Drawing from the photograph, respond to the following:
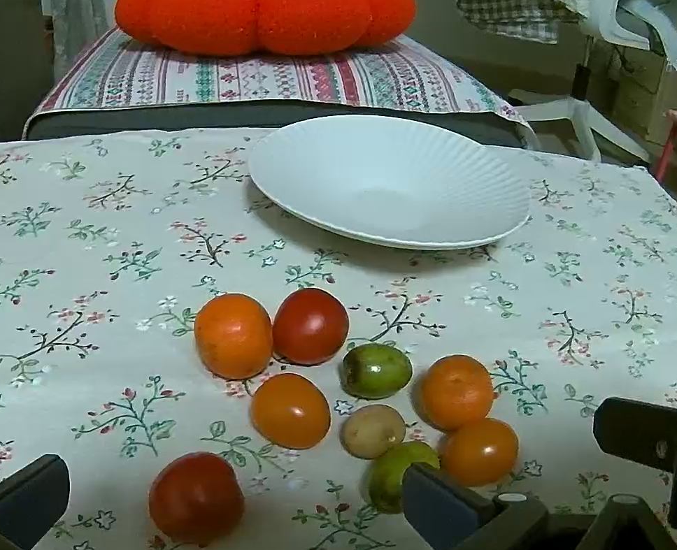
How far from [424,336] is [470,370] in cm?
5.9

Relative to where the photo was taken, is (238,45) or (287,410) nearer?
(287,410)

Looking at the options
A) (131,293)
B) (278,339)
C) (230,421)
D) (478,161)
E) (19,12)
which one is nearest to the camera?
(230,421)

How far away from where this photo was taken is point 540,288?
36.2cm

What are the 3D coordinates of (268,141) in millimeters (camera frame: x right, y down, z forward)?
(-53, -108, 409)

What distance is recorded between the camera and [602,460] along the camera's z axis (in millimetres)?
242

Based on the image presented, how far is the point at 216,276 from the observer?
0.32 metres

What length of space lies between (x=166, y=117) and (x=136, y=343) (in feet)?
0.96

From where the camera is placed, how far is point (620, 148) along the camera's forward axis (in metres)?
1.50

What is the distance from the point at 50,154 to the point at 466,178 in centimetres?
36.0

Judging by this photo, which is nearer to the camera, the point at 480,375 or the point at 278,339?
the point at 480,375

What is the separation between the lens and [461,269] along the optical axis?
35.9 centimetres

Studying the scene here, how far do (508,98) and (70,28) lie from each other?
1619 mm

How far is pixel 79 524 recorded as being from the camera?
0.18m

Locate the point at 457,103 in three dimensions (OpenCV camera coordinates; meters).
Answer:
(0.137, -0.192, 0.554)

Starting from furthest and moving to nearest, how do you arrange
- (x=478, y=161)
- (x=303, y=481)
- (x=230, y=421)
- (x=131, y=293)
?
(x=478, y=161) → (x=131, y=293) → (x=230, y=421) → (x=303, y=481)

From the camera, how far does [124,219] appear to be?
0.37m

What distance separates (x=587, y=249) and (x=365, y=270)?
0.706ft

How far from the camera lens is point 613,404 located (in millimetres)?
151

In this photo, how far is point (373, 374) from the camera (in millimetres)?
250

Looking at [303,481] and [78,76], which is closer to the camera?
[303,481]

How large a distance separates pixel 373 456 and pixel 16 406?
0.18m

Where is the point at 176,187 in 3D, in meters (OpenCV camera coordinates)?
(-0.131, -0.074, 0.413)
